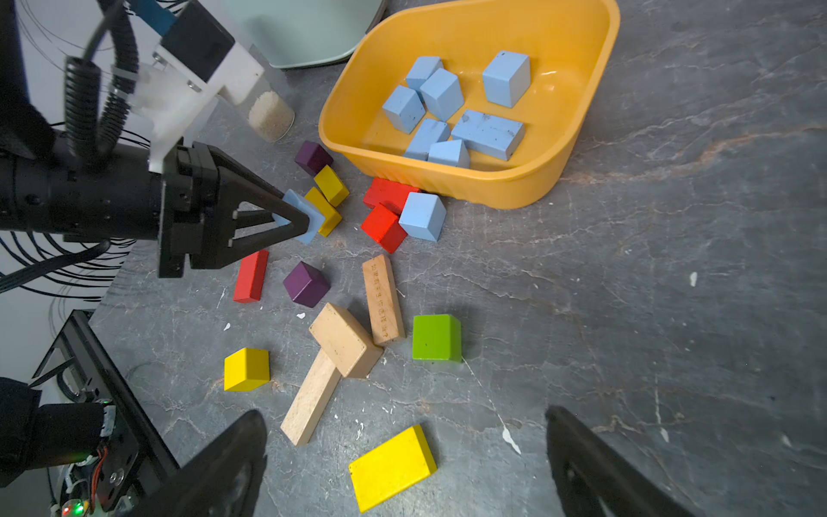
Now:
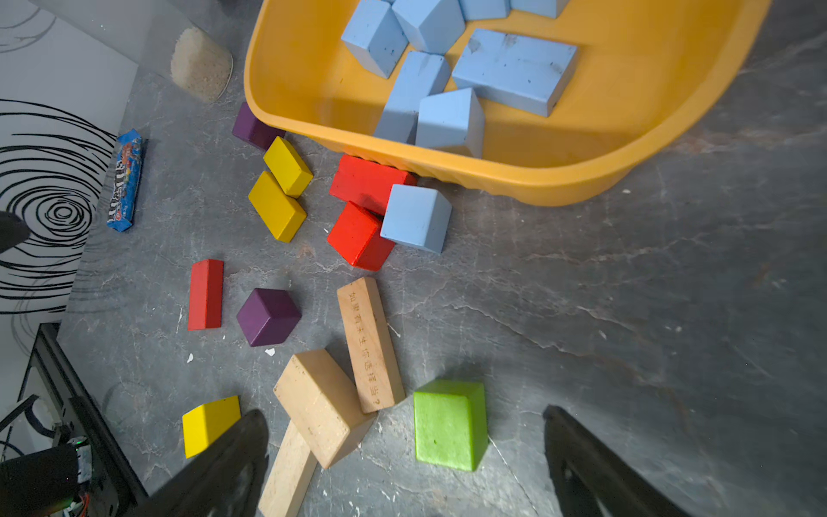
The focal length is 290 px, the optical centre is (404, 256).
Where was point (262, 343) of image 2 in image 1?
[301, 301]
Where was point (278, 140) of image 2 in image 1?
[327, 167]
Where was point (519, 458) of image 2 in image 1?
[482, 369]
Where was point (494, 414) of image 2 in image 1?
[467, 342]
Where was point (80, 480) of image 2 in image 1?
[102, 434]
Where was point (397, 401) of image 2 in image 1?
[400, 335]
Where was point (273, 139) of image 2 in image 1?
[323, 167]
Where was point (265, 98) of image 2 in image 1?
[331, 132]
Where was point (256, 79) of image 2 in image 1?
[327, 120]
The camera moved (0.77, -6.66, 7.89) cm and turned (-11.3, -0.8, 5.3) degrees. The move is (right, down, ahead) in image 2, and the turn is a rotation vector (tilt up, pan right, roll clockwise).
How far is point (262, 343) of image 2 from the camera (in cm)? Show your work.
In image 1: (301, 301)
Lens distortion: small
Corrected for the turn = (301, 301) rotated by (11.3, 0.8, -5.3) degrees = (309, 252)
Parallax in y = 252 - 343 = -91 px
Pixels from centre = 252 - 256 = -4 px
Depth = (focal length · move down - pixels from centre · move ahead) / parallax = (290 · (-6.66) - (-4) · 7.89) / (-91) = (-1931.4 - (-31.56)) / (-91) = -1899.84 / (-91) = 20.9 cm
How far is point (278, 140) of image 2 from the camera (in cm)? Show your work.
In image 1: (327, 167)
Lens distortion: small
Corrected for the turn = (327, 167) rotated by (11.3, 0.8, -5.3) degrees = (314, 108)
Parallax in x = 314 - 278 = 36 px
Pixels from centre = 314 - 404 = -90 px
Depth = (focal length · move right - pixels from centre · move ahead) / parallax = (290 · 0.77 - (-90) · 7.89) / 36 = (223.3 - (-710.1)) / 36 = 933.4 / 36 = 25.9 cm
